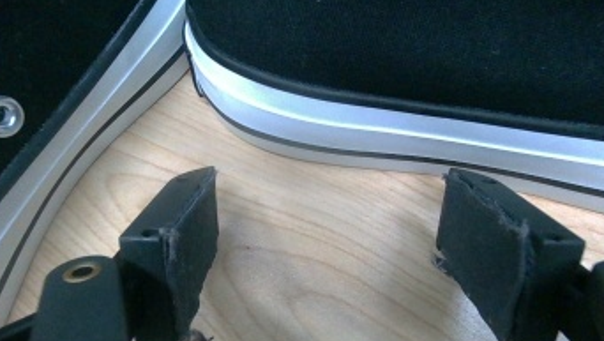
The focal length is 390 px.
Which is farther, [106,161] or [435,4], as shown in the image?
[106,161]

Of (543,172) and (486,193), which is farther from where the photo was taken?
(543,172)

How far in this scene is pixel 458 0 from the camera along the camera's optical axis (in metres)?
0.080

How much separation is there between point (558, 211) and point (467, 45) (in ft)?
0.207

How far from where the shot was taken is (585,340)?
0.061m

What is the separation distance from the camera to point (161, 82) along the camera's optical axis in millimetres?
132

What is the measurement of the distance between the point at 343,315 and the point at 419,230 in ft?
0.109

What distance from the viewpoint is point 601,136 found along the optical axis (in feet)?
0.313

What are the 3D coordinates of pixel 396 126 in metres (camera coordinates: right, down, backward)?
(0.025, -0.012, -0.102)

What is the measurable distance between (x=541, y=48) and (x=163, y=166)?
0.106 m

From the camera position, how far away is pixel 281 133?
11.1cm

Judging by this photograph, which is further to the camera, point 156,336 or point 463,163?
point 463,163

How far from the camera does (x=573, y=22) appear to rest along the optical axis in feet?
0.258

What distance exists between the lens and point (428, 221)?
11.3 centimetres

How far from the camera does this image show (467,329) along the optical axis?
9.7 centimetres

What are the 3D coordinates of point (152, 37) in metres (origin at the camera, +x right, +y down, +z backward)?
(-0.047, -0.041, -0.119)

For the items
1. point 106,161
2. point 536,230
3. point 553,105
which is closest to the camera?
point 536,230

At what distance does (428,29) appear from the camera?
8.5cm

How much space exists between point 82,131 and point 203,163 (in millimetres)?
36

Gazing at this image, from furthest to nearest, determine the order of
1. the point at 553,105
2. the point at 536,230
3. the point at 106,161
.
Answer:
the point at 106,161
the point at 553,105
the point at 536,230

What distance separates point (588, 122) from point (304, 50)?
0.233 feet

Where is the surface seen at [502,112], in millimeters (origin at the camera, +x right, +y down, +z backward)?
(50, -14, -97)

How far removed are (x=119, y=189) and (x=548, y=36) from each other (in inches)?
4.68
